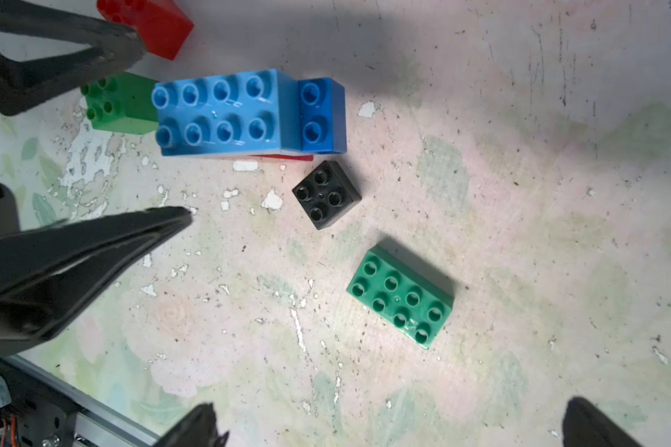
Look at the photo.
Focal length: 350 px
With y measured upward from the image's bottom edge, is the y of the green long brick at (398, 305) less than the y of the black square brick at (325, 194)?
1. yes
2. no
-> 1
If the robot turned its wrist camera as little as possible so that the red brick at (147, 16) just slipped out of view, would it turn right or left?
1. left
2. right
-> 2
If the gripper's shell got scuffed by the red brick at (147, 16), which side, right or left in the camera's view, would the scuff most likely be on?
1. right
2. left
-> 2
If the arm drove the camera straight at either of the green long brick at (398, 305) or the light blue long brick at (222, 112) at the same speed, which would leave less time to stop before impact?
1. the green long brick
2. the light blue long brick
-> 2
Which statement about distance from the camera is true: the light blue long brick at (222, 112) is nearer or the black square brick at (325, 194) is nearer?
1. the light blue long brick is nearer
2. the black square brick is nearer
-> 1
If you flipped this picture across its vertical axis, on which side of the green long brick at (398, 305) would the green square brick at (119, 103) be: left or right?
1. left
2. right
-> 2
